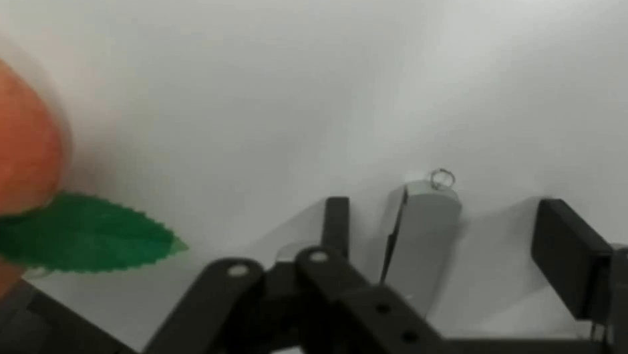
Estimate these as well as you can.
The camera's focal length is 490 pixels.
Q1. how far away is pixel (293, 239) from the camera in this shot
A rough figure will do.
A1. About 7 in from the camera.

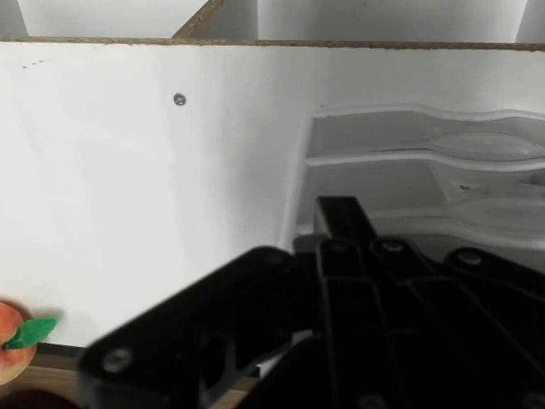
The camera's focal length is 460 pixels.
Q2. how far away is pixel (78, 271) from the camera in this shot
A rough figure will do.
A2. About 15 in from the camera.

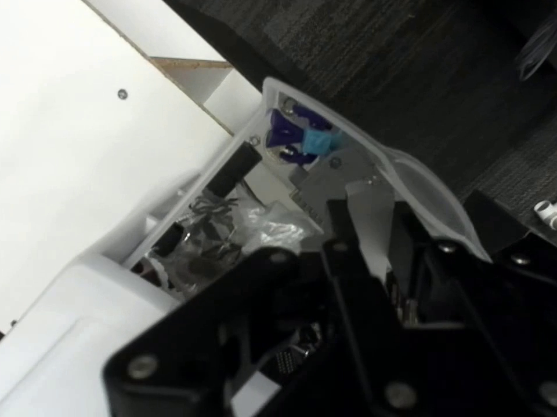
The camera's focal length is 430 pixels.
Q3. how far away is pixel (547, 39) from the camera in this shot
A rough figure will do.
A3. About 35 in from the camera.

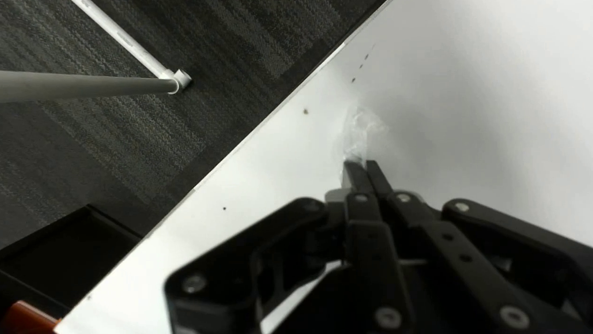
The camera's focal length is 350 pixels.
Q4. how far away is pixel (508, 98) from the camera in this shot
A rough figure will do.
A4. About 7 in from the camera.

